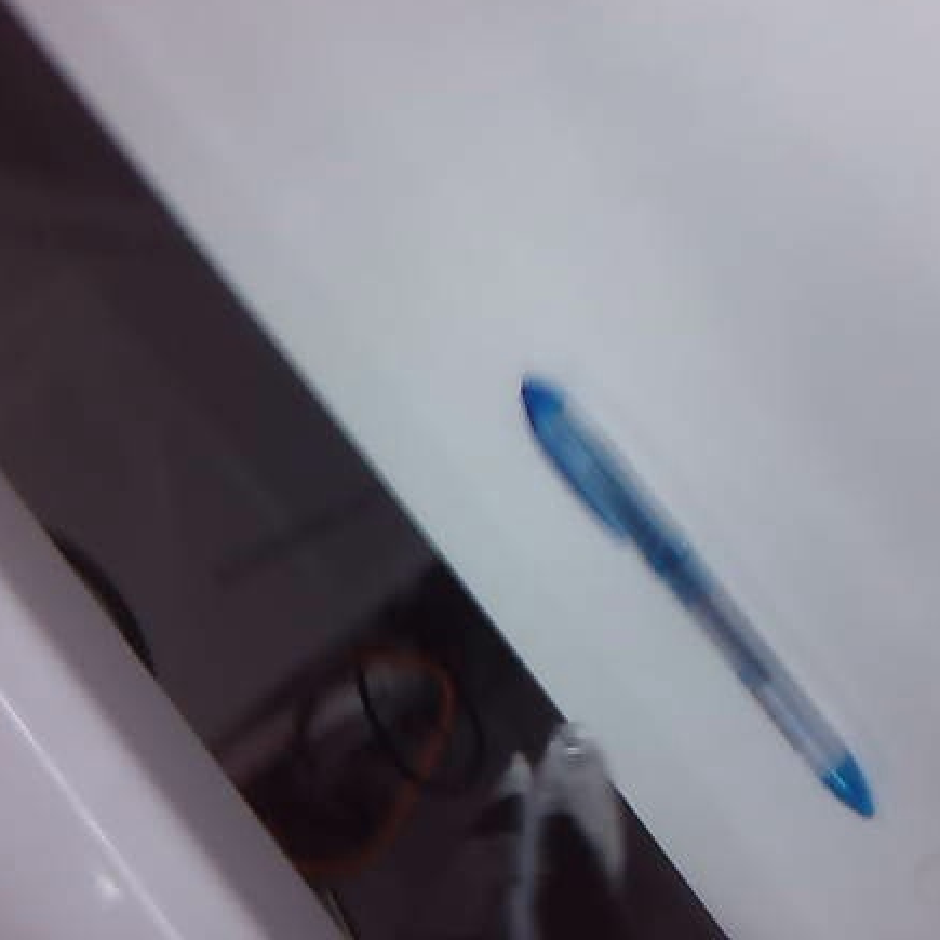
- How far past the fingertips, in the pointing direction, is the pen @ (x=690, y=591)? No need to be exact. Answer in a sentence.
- The forward offset of the pen @ (x=690, y=591) from the gripper's fingertips along the approach axis is 6 inches.
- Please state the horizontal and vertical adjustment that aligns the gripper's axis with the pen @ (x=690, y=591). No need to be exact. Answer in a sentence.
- The in-plane displacement from the gripper axis to the pen @ (x=690, y=591) amounts to 1 inch right and 4 inches down.
